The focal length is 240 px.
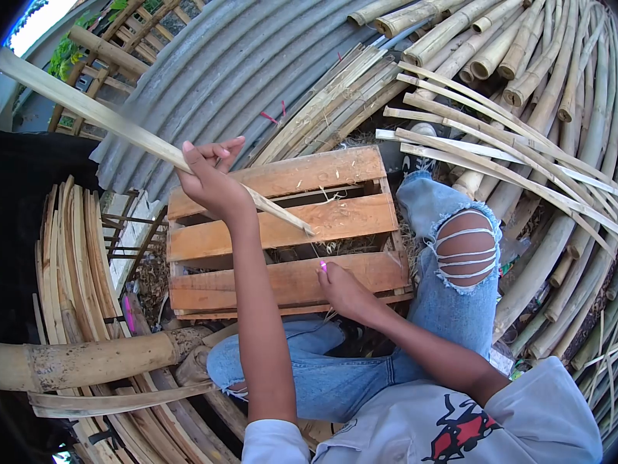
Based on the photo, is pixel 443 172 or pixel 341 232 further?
pixel 443 172

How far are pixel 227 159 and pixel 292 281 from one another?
28.9 centimetres

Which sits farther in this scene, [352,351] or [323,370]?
[352,351]

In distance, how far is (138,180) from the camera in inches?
28.95

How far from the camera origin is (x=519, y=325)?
60.3 centimetres

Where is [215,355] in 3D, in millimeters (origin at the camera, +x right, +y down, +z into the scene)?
(-191, 249, 408)

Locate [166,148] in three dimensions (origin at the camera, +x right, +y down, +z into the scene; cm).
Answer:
(-16.0, -9.2, 21.9)

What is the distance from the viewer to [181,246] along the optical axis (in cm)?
56.8

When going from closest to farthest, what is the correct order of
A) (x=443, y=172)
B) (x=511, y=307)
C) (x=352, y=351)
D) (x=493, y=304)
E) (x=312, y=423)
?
(x=493, y=304), (x=511, y=307), (x=312, y=423), (x=443, y=172), (x=352, y=351)

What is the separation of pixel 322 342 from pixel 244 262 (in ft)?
1.386

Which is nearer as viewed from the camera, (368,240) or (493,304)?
(493,304)

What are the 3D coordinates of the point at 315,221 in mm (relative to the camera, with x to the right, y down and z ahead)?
(14, -23, 517)

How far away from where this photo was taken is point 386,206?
1.634 ft

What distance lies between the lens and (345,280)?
37.6 centimetres

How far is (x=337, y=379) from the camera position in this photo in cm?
42.9

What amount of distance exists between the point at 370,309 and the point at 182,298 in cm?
45.9

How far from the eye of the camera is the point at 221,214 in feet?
0.899

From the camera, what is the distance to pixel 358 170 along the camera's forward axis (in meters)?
0.522

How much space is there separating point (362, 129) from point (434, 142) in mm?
471

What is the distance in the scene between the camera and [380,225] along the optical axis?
493mm

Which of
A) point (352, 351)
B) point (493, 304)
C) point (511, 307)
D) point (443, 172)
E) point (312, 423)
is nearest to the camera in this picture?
point (493, 304)

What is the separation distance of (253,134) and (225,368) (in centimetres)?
85.0

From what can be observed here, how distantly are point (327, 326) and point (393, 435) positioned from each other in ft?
1.420
